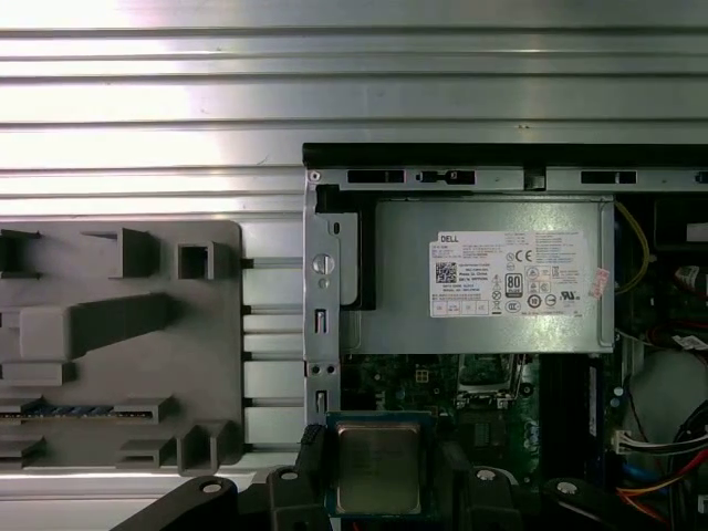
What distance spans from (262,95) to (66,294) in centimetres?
23.8

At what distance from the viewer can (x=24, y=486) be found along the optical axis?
14.77 inches

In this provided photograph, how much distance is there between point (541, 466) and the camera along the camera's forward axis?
0.36 metres

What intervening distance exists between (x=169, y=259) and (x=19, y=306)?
0.14 m

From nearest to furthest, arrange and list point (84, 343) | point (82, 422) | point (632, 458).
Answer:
point (84, 343), point (632, 458), point (82, 422)

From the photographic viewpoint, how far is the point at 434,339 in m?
0.22

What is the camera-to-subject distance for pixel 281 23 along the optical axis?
14.68 inches

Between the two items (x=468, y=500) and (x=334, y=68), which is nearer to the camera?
(x=468, y=500)

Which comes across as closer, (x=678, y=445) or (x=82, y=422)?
(x=678, y=445)

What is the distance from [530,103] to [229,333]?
32.3 centimetres

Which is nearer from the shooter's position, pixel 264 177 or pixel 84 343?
pixel 84 343

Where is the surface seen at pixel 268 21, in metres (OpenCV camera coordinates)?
(-0.072, -0.215, 0.373)

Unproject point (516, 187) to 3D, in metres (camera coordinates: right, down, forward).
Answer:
(0.078, -0.040, 0.209)

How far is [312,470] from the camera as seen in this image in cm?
11.8

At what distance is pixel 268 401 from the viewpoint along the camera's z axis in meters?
0.38

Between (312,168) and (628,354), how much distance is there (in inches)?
12.62

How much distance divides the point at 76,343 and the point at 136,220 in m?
0.16

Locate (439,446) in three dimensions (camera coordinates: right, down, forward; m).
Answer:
(0.027, 0.055, 0.137)

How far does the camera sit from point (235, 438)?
0.37m

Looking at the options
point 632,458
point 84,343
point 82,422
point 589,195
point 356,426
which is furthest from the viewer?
point 82,422

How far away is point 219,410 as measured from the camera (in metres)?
0.37

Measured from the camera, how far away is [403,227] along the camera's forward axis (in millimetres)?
217

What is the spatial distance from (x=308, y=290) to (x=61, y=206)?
0.30 metres
